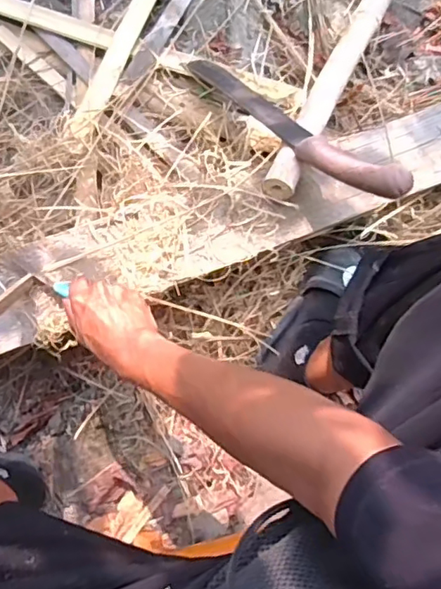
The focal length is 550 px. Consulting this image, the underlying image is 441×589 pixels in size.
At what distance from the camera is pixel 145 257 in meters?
0.640

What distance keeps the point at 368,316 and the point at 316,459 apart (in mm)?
243

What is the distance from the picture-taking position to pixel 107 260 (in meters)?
0.632

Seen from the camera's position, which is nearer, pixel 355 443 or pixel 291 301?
pixel 355 443

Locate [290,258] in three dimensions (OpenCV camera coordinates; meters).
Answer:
(0.090, -0.052, 0.757)

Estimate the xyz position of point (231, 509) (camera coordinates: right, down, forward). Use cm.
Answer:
(0.8, 28.1, 77.4)

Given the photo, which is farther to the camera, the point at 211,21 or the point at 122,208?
the point at 211,21

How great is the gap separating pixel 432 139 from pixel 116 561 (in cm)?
62.6

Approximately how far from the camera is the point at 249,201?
66.9cm

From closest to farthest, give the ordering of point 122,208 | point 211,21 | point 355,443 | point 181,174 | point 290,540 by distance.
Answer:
point 355,443 < point 290,540 < point 122,208 < point 181,174 < point 211,21

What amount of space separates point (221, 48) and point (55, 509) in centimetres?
72.3

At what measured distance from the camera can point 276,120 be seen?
698mm

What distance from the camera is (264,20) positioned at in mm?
863

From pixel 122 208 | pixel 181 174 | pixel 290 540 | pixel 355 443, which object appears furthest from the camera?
pixel 181 174

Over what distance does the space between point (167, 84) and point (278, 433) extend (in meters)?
0.616

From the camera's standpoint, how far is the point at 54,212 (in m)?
0.724

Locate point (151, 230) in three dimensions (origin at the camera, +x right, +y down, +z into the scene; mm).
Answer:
(-84, -78, 644)

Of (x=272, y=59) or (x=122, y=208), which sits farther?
(x=272, y=59)

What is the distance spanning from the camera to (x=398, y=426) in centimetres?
43.9

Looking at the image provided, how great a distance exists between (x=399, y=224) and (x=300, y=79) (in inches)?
11.48

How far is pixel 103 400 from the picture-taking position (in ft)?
2.405

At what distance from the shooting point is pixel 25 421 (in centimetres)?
73.7

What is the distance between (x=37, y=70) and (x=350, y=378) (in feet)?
2.104
